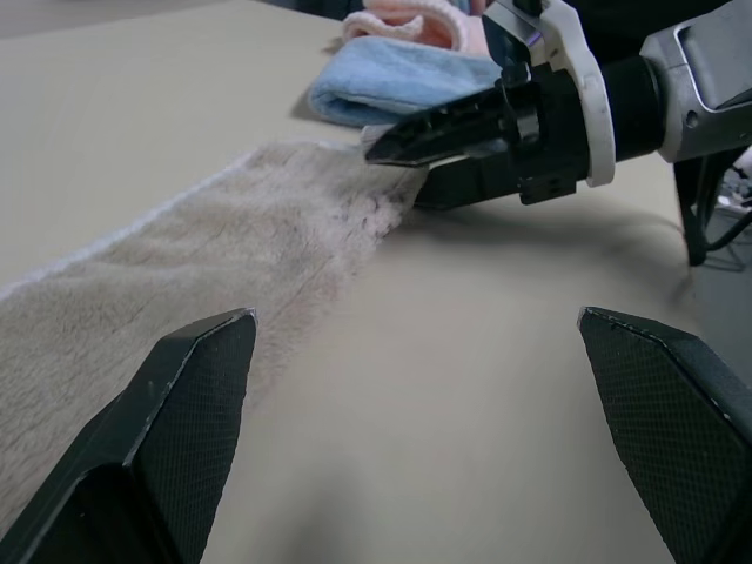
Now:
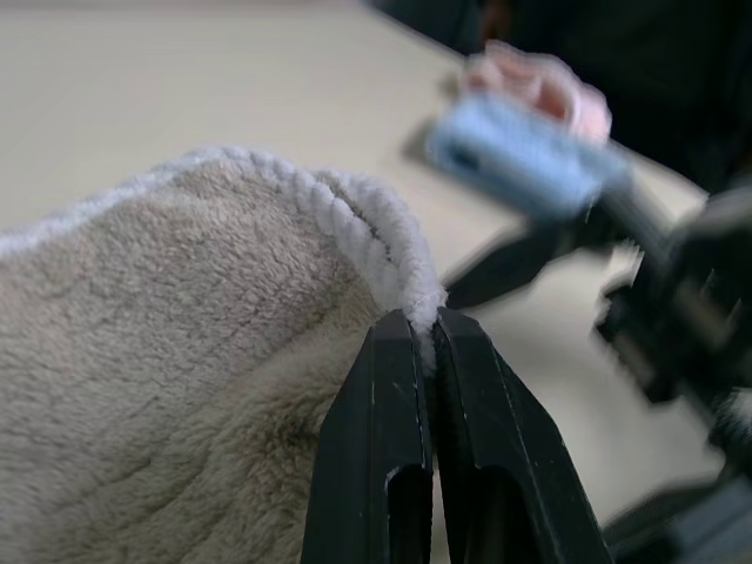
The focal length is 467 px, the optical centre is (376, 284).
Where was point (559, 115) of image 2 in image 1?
[448, 46]
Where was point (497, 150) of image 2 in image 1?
[381, 84]
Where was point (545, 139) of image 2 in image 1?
[433, 65]
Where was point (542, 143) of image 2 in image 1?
[430, 70]
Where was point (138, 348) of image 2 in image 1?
out of view
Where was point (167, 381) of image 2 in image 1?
out of view
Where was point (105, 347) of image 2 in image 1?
out of view
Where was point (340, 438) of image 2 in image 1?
on the gripper
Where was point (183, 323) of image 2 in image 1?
out of view
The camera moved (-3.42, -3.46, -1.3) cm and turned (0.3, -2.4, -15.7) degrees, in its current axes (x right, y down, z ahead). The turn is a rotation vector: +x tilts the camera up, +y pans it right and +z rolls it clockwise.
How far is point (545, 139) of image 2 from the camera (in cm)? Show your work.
Same point in image 1: (433, 65)
Lens distortion: small
With the camera's turn undone = (433, 65) rotated by (-0.3, 2.4, 15.7) degrees = (510, 92)
Shift in y = 92 - 139 = -47 px
Pixels from centre = 92 - 284 = -192 px
Depth = (focal length * move down - pixels from centre * move ahead) / shift = (467 * (-3.46) - (-192) * (-1.3)) / (-47) = (-1615.82 - 249.6) / (-47) = -1865.42 / (-47) = 39.7 cm
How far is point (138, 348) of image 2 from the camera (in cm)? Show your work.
Same point in image 1: out of view, so can't triangulate
Estimated depth ≈ 10.7 cm
